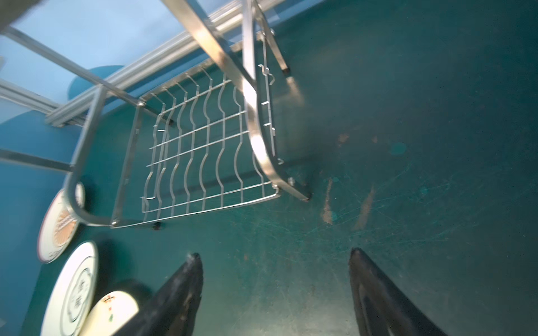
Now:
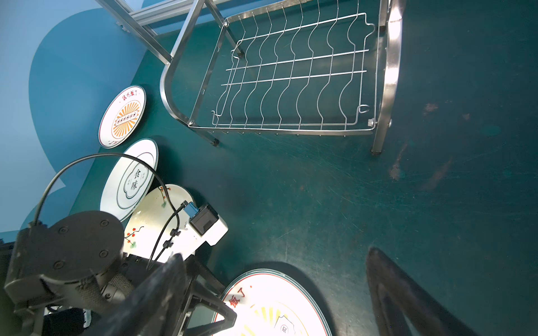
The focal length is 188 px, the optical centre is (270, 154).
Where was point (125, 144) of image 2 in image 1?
[66, 253]
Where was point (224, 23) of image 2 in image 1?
[139, 103]
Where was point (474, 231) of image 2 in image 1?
[413, 265]
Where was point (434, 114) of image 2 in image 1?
[348, 144]
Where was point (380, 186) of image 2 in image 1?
[318, 235]
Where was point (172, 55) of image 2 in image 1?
[73, 163]
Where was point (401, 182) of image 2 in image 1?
[335, 225]
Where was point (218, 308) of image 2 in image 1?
out of view
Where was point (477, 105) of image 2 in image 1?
[381, 126]
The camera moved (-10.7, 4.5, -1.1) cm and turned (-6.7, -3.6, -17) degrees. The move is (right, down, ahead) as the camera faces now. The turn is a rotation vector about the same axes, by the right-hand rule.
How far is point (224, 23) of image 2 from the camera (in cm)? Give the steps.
Same point in image 1: (139, 103)
Lens distortion: small, but non-square pixels can throw off triangulation
Estimated depth ≈ 40.3 cm
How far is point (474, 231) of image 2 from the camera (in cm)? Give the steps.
Same point in image 1: (413, 265)
Lens distortion: small, but non-square pixels can throw off triangulation
Estimated depth ≈ 21.7 cm
